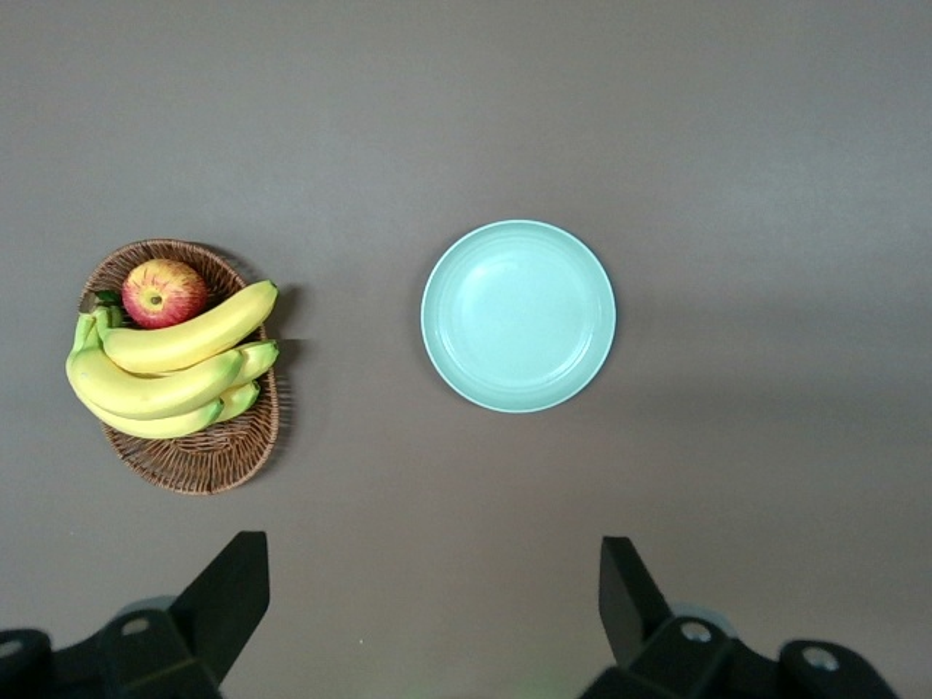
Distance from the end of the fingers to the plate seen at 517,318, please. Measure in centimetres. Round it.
roughly 45 cm

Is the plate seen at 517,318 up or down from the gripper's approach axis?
up

